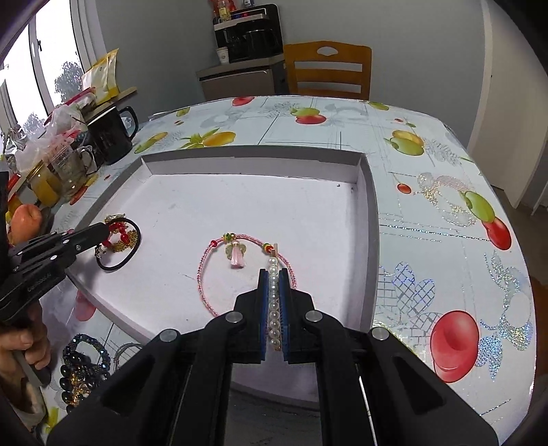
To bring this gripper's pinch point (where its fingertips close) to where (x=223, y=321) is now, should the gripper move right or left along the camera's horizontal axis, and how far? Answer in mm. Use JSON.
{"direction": "left", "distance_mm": 20}

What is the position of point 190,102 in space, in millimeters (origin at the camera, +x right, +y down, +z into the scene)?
(-581, -884, 1262)

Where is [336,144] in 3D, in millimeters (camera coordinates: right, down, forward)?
(87, -107, 258)

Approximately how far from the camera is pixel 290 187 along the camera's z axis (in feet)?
0.665

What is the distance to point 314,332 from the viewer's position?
72 millimetres

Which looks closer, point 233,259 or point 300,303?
point 300,303

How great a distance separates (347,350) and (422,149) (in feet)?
1.005

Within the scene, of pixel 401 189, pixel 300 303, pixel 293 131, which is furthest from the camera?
pixel 293 131

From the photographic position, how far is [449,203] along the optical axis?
0.545ft

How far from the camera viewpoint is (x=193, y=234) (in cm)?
18.4

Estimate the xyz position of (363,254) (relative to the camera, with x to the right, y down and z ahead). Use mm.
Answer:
(61, 19, 127)

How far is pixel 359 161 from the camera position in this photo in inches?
6.86

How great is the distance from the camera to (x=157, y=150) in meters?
0.342

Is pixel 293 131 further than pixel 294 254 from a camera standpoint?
Yes

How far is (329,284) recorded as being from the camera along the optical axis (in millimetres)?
135

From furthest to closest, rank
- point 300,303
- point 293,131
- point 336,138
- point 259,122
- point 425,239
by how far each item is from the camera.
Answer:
point 259,122 > point 293,131 > point 336,138 > point 425,239 > point 300,303

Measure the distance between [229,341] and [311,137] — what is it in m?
0.277

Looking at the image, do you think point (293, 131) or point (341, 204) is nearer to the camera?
point (341, 204)

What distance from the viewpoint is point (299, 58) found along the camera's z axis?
0.762 metres

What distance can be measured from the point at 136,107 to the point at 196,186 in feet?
3.550

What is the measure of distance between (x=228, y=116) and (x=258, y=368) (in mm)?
423

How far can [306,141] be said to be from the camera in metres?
0.270

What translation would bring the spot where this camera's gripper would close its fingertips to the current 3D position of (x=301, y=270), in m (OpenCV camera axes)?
(0.020, -0.005, 0.017)

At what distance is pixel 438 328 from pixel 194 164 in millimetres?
292

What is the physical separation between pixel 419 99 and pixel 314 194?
1.285 m

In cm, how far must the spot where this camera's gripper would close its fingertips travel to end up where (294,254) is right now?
3.5

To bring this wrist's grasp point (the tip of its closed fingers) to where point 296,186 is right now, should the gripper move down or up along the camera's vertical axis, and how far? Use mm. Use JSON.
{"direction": "up", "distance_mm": 74}
